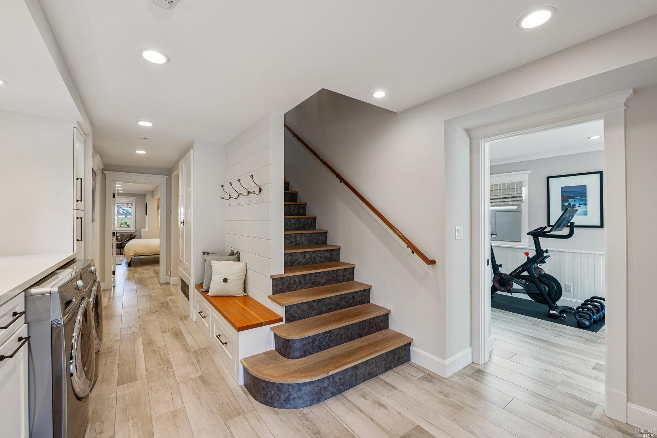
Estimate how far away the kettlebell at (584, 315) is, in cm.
336.9
